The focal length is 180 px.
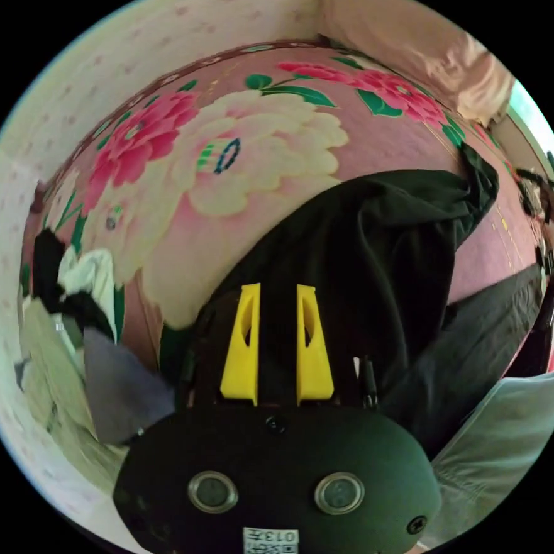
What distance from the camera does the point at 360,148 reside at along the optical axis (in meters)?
0.246

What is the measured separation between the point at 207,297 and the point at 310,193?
20.0 cm

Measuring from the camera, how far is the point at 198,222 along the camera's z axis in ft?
0.806

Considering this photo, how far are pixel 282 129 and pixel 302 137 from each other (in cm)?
4.7

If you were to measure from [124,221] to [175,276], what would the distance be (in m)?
0.200

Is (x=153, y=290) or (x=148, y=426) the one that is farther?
(x=153, y=290)

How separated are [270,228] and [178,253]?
5.50 inches

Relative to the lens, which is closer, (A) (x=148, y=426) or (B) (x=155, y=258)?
(A) (x=148, y=426)

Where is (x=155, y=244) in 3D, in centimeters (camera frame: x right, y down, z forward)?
(-19.7, -5.6, 24.8)

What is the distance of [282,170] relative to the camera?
0.811ft

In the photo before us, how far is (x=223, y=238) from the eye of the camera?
0.235 m

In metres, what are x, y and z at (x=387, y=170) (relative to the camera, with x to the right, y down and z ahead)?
(0.182, -0.180, 0.233)

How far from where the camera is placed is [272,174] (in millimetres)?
248

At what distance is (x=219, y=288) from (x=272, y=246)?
3.31 inches

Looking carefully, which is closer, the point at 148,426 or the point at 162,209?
the point at 148,426

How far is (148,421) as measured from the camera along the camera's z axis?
131mm

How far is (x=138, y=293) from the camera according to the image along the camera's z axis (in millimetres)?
235

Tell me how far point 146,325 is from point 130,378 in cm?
9.8

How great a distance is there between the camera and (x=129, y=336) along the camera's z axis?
0.223 metres

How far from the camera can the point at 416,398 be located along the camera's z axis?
0.154 m

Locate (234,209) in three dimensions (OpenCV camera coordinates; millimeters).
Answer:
(-61, -98, 243)
